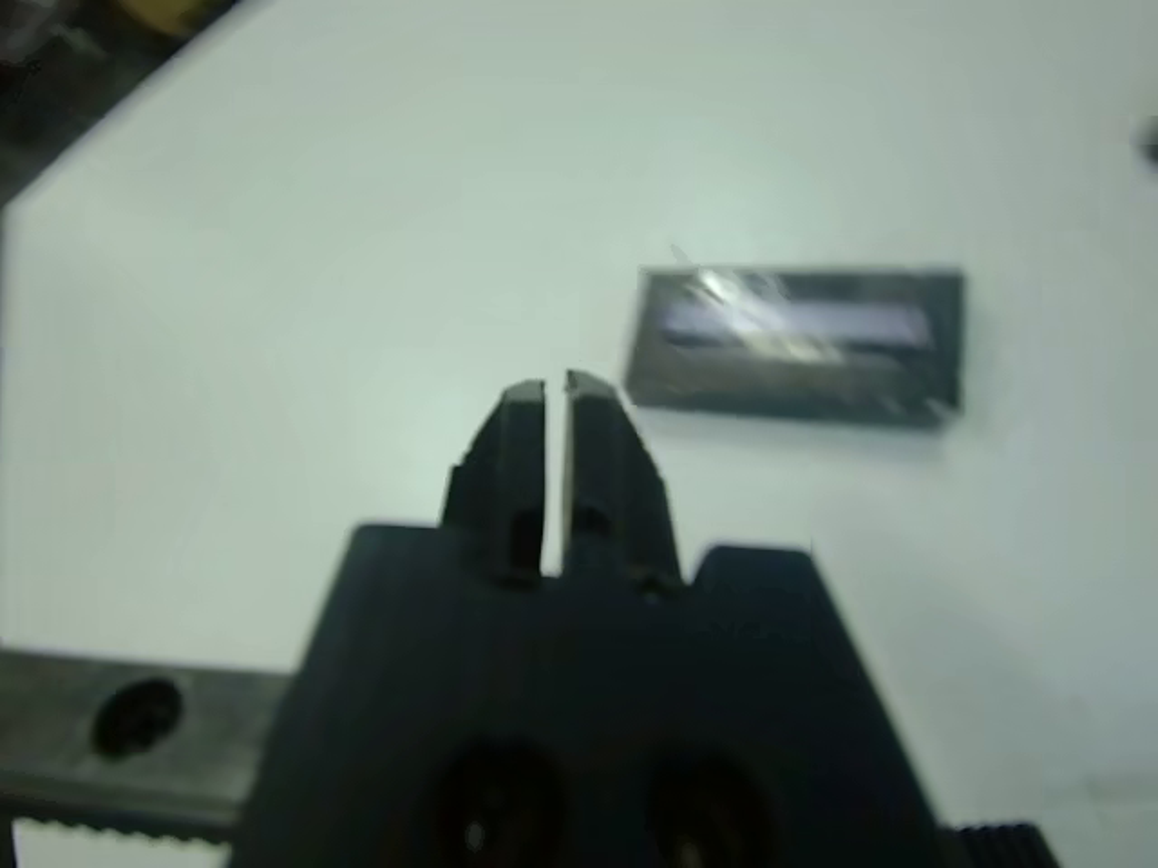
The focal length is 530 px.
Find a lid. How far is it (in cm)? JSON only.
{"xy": [797, 344], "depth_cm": 19.3}
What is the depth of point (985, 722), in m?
0.165
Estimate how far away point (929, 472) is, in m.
0.188
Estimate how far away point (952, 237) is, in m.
0.208
